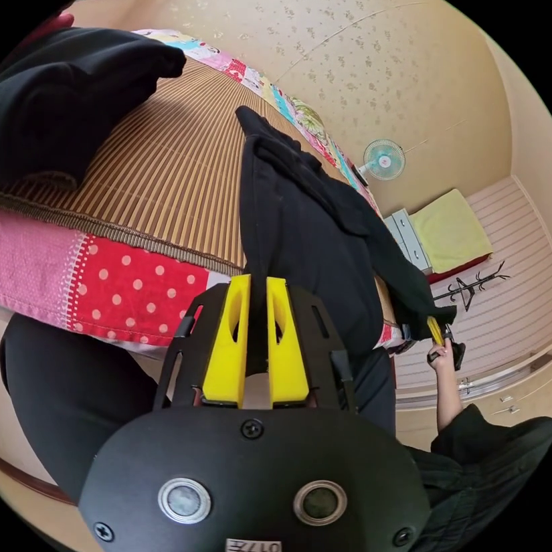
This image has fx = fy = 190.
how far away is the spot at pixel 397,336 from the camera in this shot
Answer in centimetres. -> around 79.7 centimetres
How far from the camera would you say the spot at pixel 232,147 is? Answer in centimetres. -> around 33.3 centimetres
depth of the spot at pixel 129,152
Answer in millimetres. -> around 170 millimetres
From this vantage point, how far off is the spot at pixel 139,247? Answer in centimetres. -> around 15.6 centimetres
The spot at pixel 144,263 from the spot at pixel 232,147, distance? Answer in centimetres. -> around 31.1 centimetres
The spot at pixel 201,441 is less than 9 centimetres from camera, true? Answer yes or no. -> yes
